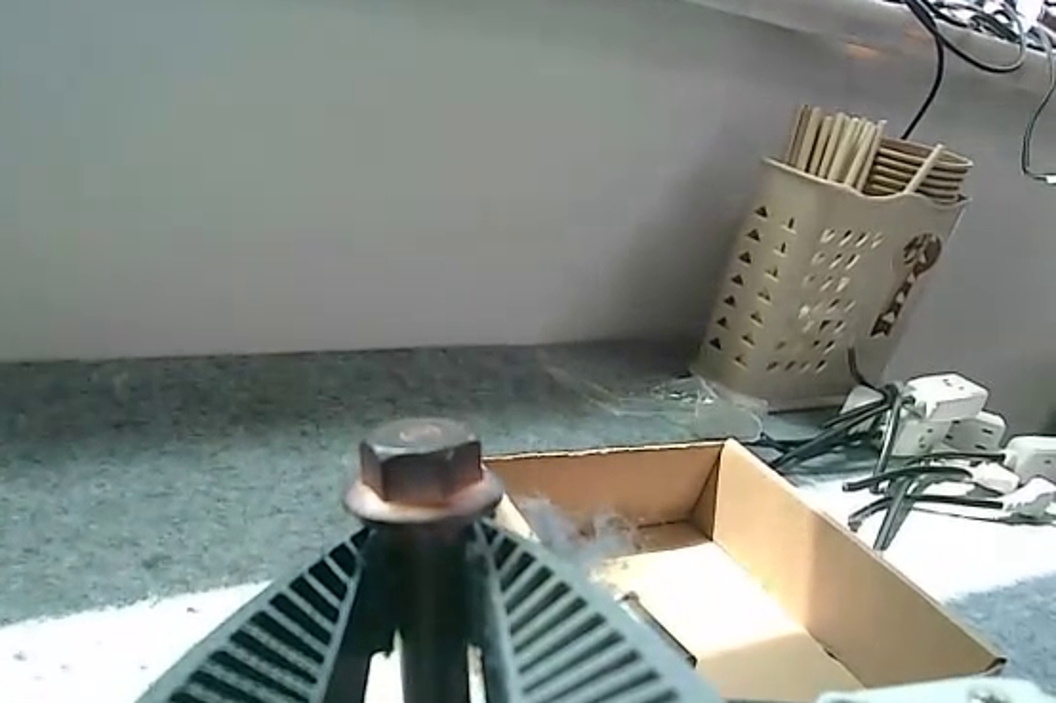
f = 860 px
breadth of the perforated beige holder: 13.3 cm
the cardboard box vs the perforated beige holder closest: the cardboard box
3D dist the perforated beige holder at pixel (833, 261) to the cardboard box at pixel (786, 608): 25.0 cm
